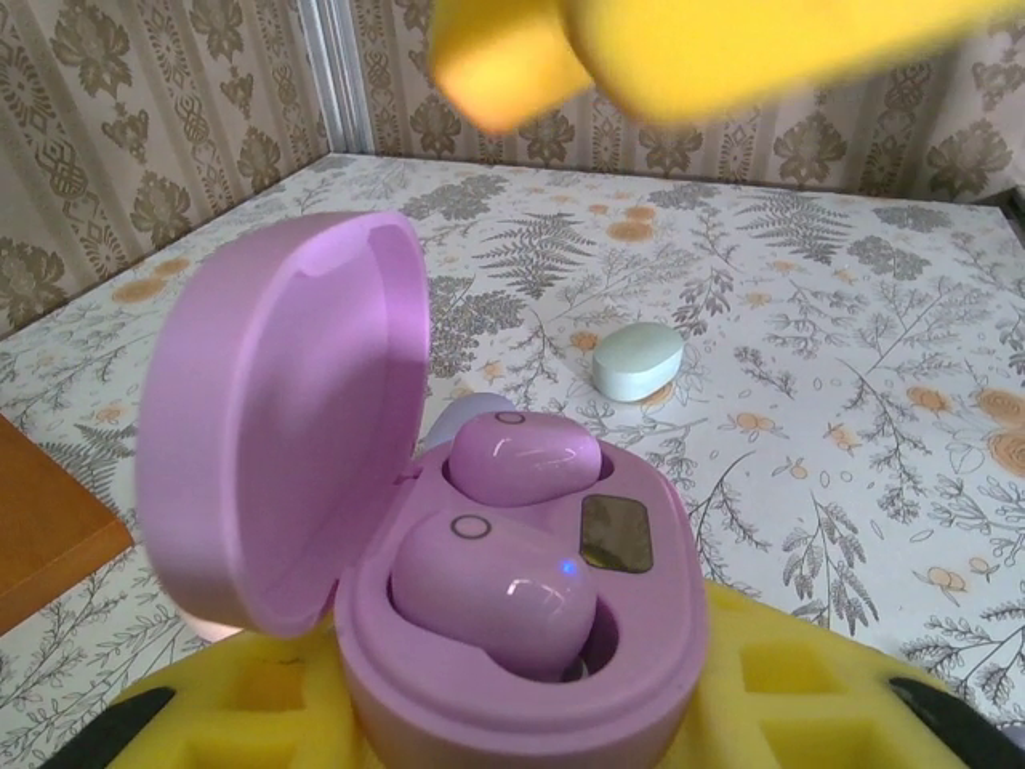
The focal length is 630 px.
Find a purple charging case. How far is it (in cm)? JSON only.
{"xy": [516, 716], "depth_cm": 5.1}
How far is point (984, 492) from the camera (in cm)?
29.8
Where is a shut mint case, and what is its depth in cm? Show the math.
Location: (638, 358)
Endpoints: (591, 362), (679, 362)
Size in the image = 679 - 591 = 88 px
Real size: about 5.1 cm
Depth = focal length * real size / size in the image = 630 * 5.1 / 88 = 36.5 cm
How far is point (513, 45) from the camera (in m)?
0.096
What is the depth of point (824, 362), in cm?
38.4
